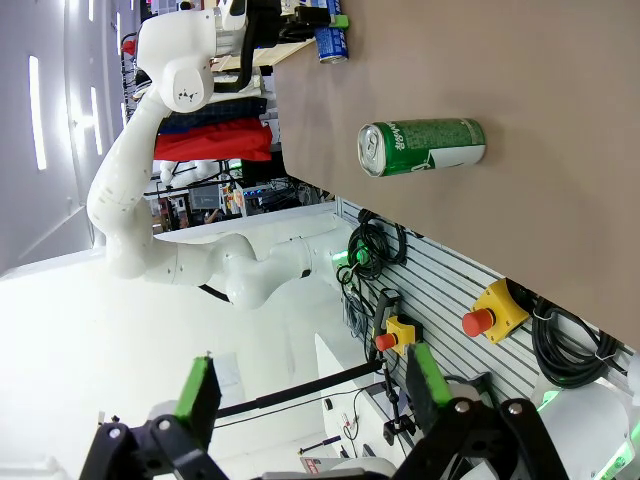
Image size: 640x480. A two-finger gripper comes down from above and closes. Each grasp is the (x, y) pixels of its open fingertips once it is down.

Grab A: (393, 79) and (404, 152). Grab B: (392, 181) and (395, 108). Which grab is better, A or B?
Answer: B

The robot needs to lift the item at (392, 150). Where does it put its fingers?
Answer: [[392, 111], [401, 183]]

